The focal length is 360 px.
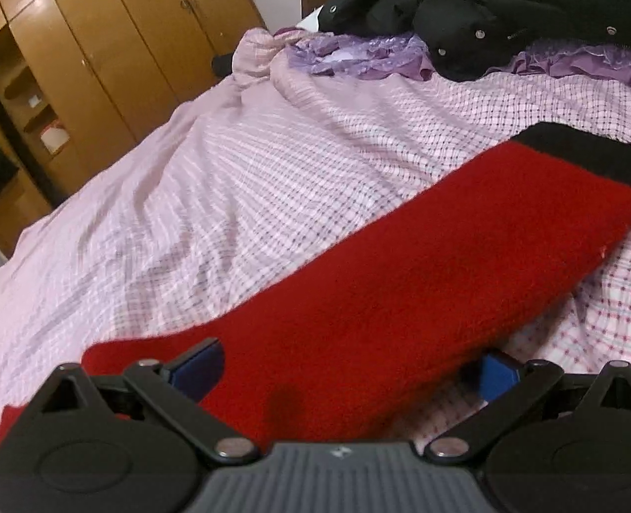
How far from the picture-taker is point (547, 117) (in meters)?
0.212

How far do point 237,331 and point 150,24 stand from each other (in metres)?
2.658

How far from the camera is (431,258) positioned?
0.161m

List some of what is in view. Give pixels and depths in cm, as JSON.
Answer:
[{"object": "black coat", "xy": [535, 2], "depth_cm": 22.2}, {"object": "black cuff", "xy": [585, 148], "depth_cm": 16.2}]

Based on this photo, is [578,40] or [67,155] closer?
[578,40]

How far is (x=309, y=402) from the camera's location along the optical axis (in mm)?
140

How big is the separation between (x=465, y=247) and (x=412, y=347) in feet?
0.175

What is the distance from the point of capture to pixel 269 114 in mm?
439

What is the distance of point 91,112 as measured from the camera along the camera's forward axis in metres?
2.060

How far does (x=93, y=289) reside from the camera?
364 millimetres

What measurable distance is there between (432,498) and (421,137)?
262 mm

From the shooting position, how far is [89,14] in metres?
1.750

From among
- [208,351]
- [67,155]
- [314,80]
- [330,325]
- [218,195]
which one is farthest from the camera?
[67,155]

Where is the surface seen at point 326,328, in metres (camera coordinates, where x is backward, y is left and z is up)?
(-0.162, -0.005, -0.032)

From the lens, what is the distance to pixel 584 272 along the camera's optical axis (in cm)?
12.2

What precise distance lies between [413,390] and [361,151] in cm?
20.1

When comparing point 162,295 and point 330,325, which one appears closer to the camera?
point 330,325

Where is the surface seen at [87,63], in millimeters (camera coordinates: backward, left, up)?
(-1899, 1588, 1302)
